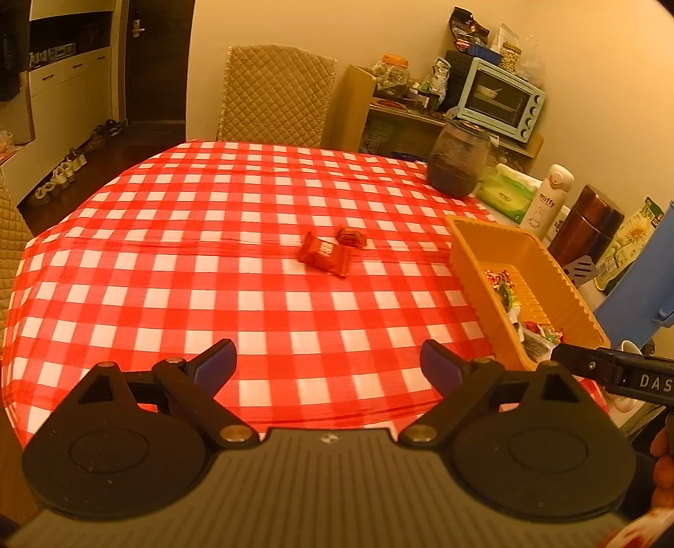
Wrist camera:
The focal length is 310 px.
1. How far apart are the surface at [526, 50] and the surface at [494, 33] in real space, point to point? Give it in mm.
222 mm or so.
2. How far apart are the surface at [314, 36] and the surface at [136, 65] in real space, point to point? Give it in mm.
2253 mm or so.
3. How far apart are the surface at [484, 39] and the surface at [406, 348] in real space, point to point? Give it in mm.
1595 mm or so.
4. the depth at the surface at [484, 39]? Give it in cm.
It's 111.0 cm away.
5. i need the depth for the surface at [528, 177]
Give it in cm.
65.6 cm, roughly.
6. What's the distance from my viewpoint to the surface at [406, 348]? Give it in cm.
Somewhere near 33.6 cm.
